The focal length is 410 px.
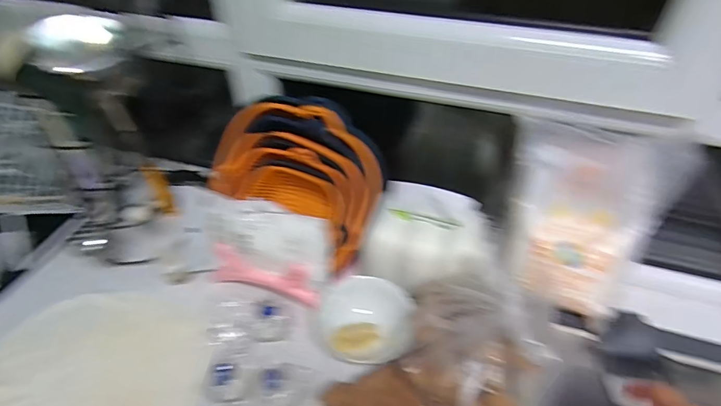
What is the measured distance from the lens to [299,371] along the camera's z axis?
1.716 ft

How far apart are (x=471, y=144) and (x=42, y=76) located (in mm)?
619

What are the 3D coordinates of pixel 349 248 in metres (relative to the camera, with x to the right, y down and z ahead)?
(-0.016, 0.066, 0.593)

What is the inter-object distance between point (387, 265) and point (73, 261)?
514 millimetres

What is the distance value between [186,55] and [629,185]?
24.42 inches

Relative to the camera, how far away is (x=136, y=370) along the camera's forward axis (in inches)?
20.93

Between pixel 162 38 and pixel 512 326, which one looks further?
pixel 162 38

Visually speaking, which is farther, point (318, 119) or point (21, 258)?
point (21, 258)

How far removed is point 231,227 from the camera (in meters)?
0.566

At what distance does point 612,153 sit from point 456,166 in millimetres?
261

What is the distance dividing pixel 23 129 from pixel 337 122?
19.15 inches

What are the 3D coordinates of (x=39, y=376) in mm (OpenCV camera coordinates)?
(-420, 227, 533)

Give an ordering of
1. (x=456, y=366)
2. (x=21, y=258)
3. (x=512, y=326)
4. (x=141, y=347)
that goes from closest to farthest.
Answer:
(x=512, y=326) → (x=456, y=366) → (x=141, y=347) → (x=21, y=258)

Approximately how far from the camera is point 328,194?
0.579 m

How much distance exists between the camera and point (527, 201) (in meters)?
0.539

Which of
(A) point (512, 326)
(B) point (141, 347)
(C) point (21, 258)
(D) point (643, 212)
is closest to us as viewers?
(A) point (512, 326)

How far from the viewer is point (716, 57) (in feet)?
1.379

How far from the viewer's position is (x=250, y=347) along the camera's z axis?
0.541 m

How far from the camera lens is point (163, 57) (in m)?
0.579

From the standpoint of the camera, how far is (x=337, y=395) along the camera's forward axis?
1.542 ft

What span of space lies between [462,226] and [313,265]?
0.212 meters

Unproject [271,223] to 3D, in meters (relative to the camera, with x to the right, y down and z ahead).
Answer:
(-0.118, 0.027, 0.541)

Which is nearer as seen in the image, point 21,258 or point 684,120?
point 684,120
